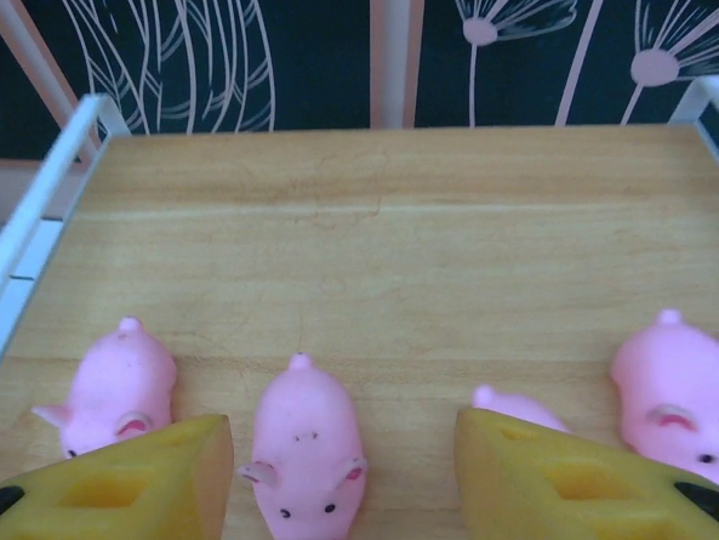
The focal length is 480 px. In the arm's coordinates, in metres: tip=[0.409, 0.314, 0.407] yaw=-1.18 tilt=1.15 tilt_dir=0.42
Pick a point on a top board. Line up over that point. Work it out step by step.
Top board: pixel (367, 231)
Spot straight below the gripper: (351, 487)
Error right in the picture ~ 0.009 m
Error up in the picture ~ 0.103 m
Picture right, in the arm's axes = (cos(yaw), sin(yaw)) = (cos(-1.18), sin(-1.18)) = (0.381, -0.925)
Picture up, in the arm's axes = (-sin(yaw), cos(yaw)) = (0.925, 0.381)
Move = error right * picture right + error up * picture up = 0.009 * (0.381, -0.925) + 0.103 * (0.925, 0.381) = (0.099, 0.031) m
New position = tip + move = (0.409, 0.314) + (0.099, 0.031) = (0.508, 0.345) m
Distance to move = sqrt(0.099**2 + 0.031**2) = 0.104 m
Lined up already (within 0.02 m)? 0.104 >= 0.02, so no
